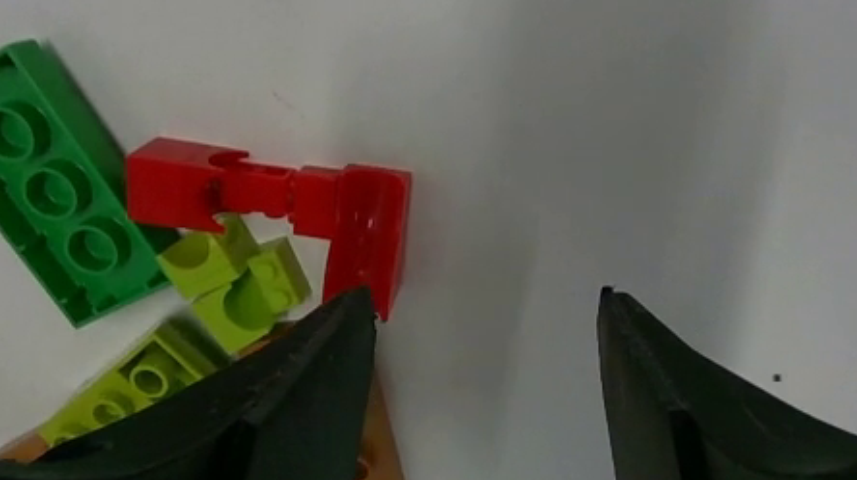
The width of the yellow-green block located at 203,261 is 21 mm.
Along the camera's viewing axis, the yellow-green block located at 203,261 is 178 mm out.
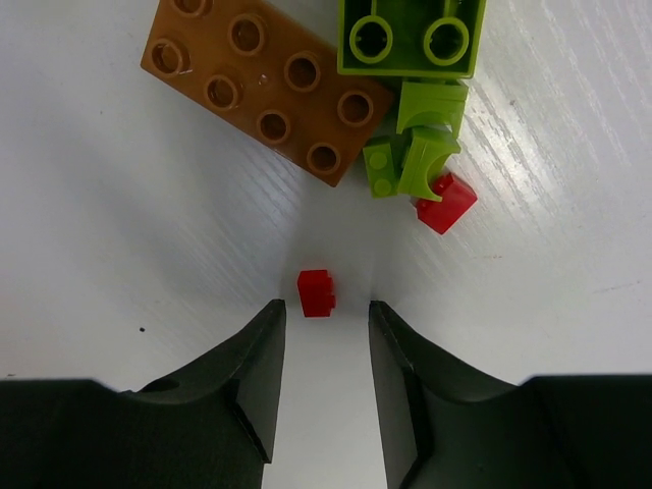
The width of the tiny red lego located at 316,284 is 12 mm.
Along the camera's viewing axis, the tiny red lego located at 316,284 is 143 mm out.
